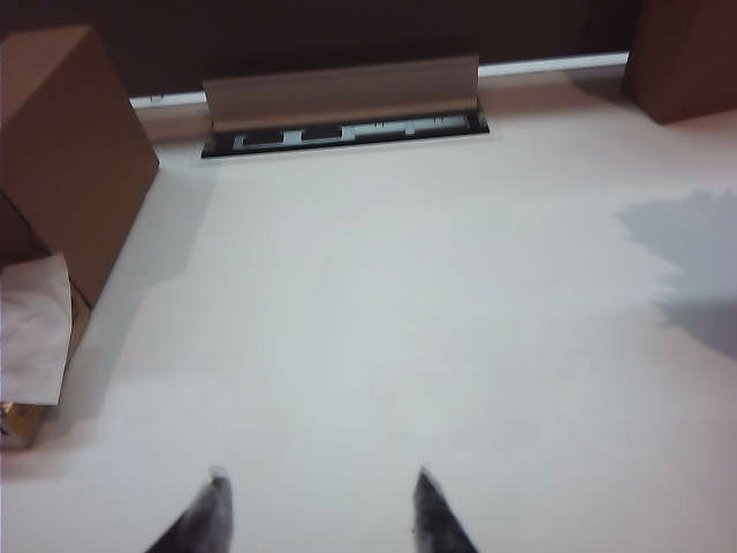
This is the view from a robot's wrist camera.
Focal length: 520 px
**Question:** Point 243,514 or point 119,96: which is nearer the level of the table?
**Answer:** point 243,514

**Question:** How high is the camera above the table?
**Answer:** 38 cm

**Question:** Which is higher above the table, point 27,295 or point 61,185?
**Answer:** point 61,185

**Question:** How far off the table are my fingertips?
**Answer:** 28 cm

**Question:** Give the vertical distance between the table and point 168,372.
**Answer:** 0 cm

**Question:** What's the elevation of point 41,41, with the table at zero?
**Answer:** 18 cm

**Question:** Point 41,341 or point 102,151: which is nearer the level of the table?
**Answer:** point 41,341

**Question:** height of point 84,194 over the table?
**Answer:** 8 cm

